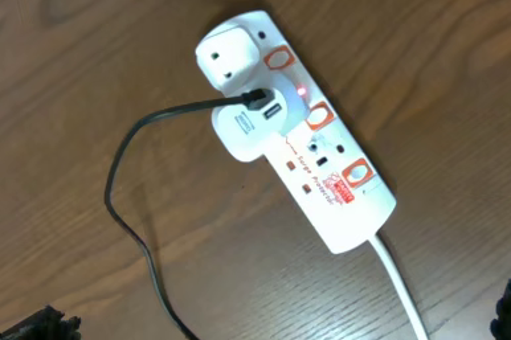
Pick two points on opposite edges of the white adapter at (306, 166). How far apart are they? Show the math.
Physical size ≈ 20.6 cm
Opposite edges: (212, 31), (360, 244)
Size in pixels = √((360 − 212)² + (244 − 31)²) = 259 px
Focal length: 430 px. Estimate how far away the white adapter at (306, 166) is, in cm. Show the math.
Distance from the camera = focal length × physical size ÷ size in pixels = 430 × 20.6 ÷ 259 = 34.2 cm
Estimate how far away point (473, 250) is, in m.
0.348
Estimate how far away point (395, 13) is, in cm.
34.2
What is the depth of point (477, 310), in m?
0.352
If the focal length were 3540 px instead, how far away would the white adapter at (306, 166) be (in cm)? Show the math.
Distance from the camera = focal length × physical size ÷ size in pixels = 3540 × 20.6 ÷ 259 = 281.6 cm
